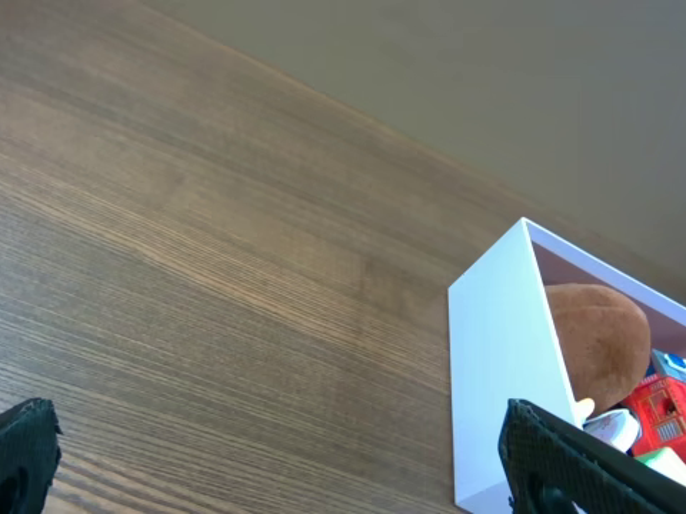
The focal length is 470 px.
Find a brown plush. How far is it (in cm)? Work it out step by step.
Position in the image: (599, 319)
Endpoints: (590, 285), (621, 399)
Size in pixels = √((621 - 590)² + (399 - 285)²) = 118 px
True size ≈ 7.9 cm
Distance = focal length × true size / size in pixels = 470 × 7.9 / 118 = 31.5 cm
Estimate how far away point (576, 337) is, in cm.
31.1
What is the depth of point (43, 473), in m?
0.09
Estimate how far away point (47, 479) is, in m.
0.09
